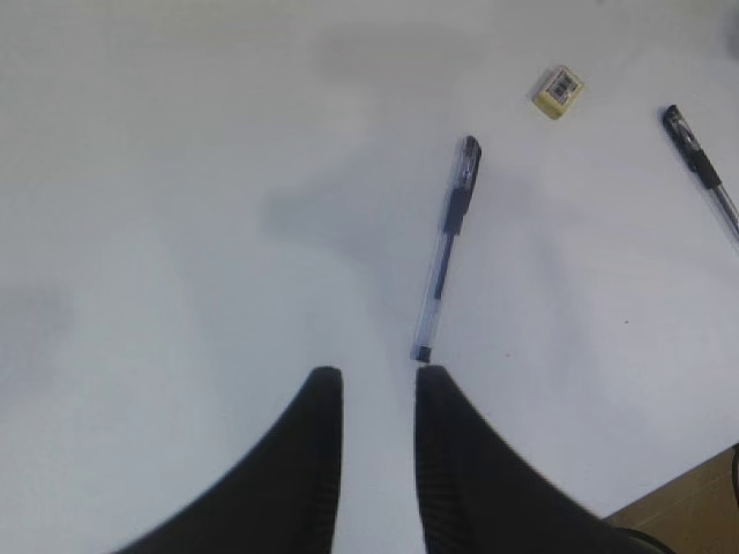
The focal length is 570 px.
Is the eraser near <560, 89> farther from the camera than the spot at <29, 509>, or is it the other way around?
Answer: Farther: the eraser near <560, 89>
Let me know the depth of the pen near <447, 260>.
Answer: It's 352 millimetres away.
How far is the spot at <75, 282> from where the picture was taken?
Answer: The camera is 294 millimetres from the spot at <75, 282>.
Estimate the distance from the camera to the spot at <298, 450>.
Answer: 85 millimetres.
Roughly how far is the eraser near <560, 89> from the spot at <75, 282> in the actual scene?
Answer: Roughly 324 millimetres.
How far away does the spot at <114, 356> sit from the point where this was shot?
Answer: Depth: 292 millimetres.
